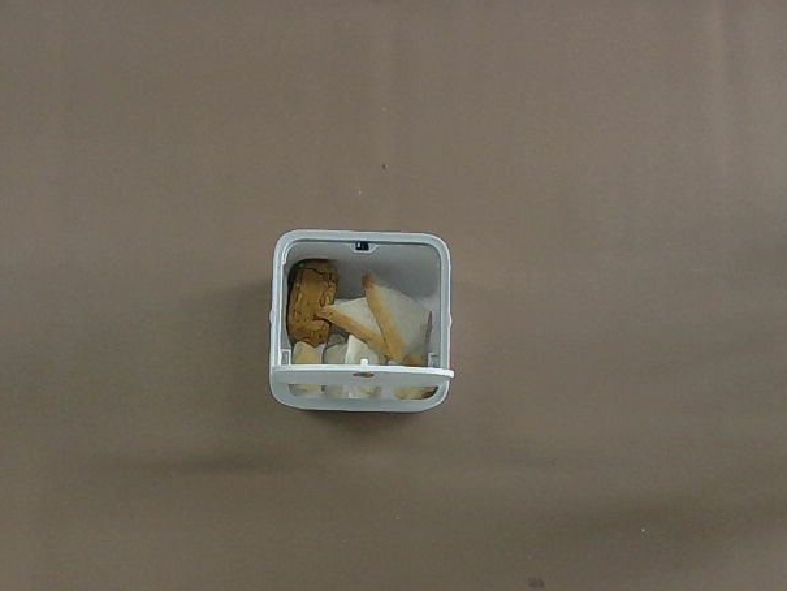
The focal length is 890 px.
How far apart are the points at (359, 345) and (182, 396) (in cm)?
18.1
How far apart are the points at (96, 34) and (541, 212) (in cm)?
49.5
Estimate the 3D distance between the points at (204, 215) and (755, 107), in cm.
57.4
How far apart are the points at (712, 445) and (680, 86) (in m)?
0.370
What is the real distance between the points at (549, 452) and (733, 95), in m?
0.416
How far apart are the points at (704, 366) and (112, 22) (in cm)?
69.7
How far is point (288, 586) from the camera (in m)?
0.848
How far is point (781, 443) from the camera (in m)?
0.864
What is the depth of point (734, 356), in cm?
88.4
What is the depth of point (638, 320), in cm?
88.5
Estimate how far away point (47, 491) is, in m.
0.855
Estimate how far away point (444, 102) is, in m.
0.918
